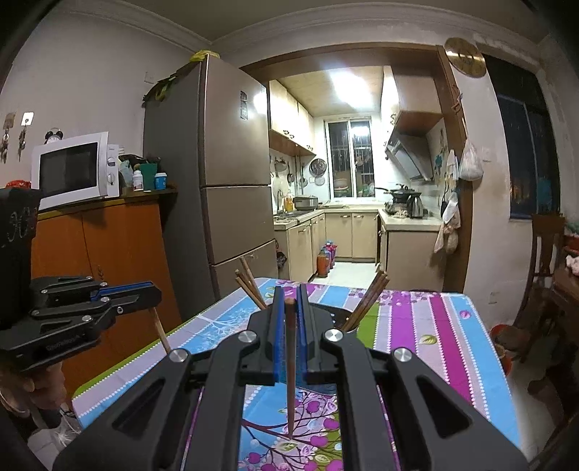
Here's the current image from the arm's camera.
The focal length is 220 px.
**Camera-to-tall fridge @ (224, 163) range? No need to be exact.**
38 inches

**Which lies at a shorter distance from the camera: the spot at pixel (366, 164) or the spot at pixel (230, 220)?**
the spot at pixel (230, 220)

**Please report the distance between the lens and the spot at pixel (113, 302). No need to be exact.**
5 inches

**Compute the depth of the orange cabinet @ (108, 253) in camera coordinates. No need to be exact.**
26 inches

**Is the spot at pixel (156, 201) farther from the camera than the spot at pixel (346, 206), or is it the other way around?**
the spot at pixel (346, 206)

**Estimate depth: the spot at pixel (280, 180). No need to be exact.**
119 inches

